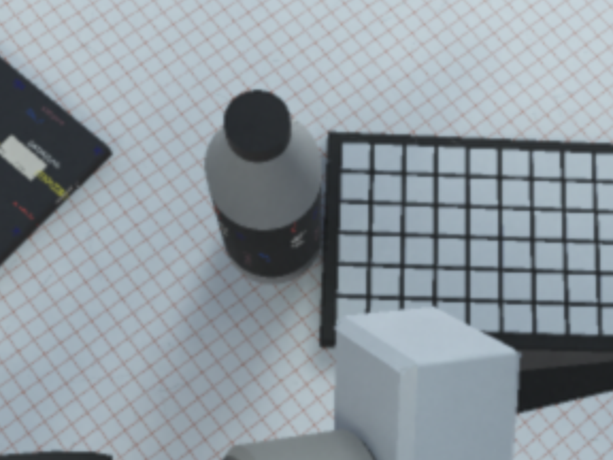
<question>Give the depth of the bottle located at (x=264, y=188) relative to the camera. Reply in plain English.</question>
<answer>Looks like 52 centimetres.</answer>
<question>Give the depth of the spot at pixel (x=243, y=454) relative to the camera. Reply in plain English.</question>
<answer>Looks like 35 centimetres.</answer>
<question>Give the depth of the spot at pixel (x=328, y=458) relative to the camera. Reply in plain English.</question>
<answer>Looks like 35 centimetres.</answer>
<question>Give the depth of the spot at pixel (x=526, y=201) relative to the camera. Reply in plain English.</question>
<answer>Looks like 65 centimetres.</answer>
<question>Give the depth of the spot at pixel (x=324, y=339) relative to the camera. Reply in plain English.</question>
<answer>Looks like 63 centimetres.</answer>
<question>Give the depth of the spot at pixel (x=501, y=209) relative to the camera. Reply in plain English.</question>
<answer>Looks like 65 centimetres.</answer>
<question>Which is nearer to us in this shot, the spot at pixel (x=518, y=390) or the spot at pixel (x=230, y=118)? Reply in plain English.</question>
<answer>The spot at pixel (x=518, y=390) is closer to the camera.</answer>
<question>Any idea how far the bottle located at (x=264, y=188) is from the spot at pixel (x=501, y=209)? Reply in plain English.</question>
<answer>Approximately 18 centimetres.</answer>
